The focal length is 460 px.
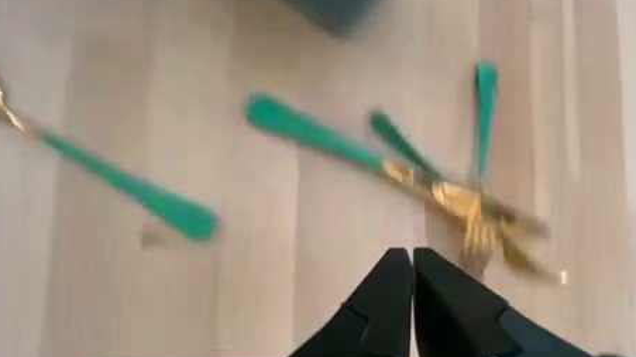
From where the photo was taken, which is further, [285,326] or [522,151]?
[522,151]

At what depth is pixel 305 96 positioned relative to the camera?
32.1 centimetres

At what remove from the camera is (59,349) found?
0.894ft

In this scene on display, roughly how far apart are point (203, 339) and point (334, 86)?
188 millimetres

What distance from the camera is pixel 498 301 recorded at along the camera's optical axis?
0.073 metres

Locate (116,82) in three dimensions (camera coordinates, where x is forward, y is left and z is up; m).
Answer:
(0.300, 0.124, 0.059)

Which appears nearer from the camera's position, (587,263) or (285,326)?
(285,326)

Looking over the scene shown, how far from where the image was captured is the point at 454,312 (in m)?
0.071

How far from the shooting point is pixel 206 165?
0.302 metres

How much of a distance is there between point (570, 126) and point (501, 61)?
0.263 feet

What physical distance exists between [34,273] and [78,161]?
0.068m

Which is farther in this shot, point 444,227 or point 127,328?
point 444,227

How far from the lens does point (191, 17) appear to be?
0.314m

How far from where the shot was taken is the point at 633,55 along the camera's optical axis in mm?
385

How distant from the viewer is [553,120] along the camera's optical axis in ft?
1.176

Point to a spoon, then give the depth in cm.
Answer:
(2, 113), 28.5 cm

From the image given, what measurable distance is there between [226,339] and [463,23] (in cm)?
28.9

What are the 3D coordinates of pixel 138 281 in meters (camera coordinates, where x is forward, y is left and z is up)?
(0.285, 0.107, -0.062)
